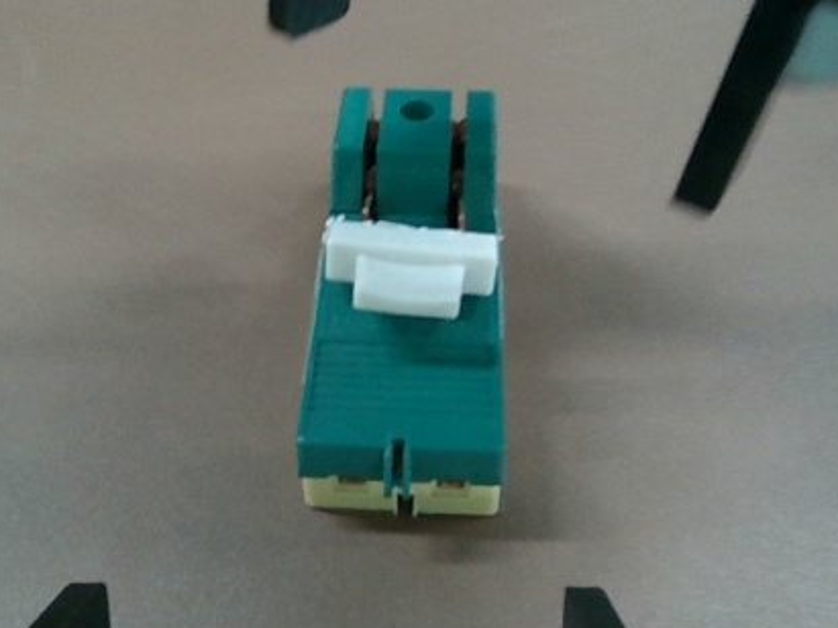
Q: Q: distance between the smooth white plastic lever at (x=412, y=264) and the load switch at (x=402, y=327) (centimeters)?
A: roughly 1.5 centimeters
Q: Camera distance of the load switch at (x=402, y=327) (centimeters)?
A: 17.9 centimeters.
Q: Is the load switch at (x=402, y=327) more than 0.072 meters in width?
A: No
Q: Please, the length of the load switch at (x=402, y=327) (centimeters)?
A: That's around 10.8 centimeters.
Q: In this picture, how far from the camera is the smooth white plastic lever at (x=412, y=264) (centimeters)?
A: The camera is 17.2 centimeters from the smooth white plastic lever at (x=412, y=264).
